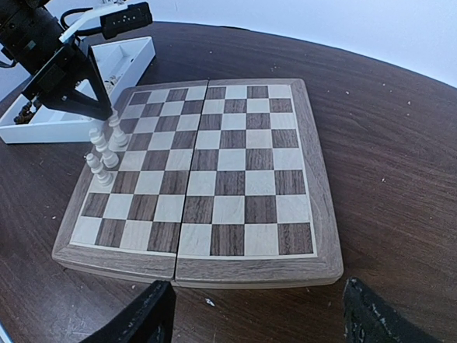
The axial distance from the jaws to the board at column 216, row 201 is 147 mm.
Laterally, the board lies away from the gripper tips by 37 mm left.
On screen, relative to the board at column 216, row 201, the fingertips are lower.
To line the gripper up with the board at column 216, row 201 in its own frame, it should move 37 mm left and 54 mm down.
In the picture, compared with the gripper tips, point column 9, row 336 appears lower.
